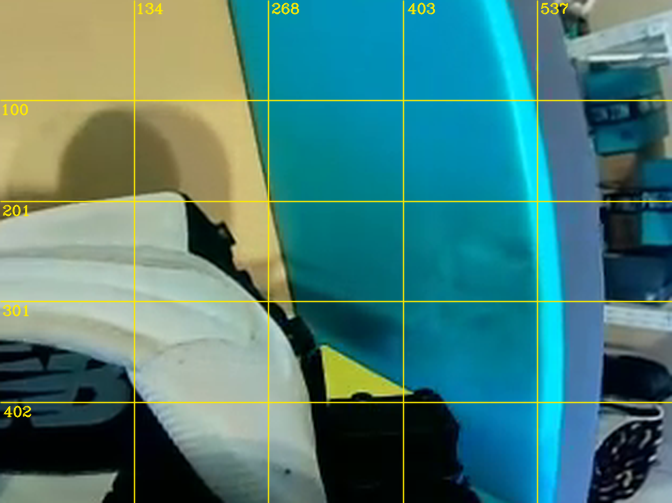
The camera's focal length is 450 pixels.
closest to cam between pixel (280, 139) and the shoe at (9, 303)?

shoe at (9, 303)

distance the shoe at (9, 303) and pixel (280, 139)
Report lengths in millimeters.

133

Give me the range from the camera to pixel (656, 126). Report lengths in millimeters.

1059

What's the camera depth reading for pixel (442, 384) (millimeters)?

133

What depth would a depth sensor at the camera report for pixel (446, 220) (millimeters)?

113

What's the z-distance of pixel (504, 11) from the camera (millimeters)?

84

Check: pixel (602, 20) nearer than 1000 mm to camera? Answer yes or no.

No

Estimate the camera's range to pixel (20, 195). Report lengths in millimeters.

146

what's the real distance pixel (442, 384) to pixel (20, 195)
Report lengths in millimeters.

170

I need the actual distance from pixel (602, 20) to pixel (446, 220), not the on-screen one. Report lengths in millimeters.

2218

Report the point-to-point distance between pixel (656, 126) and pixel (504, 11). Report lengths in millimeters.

1376

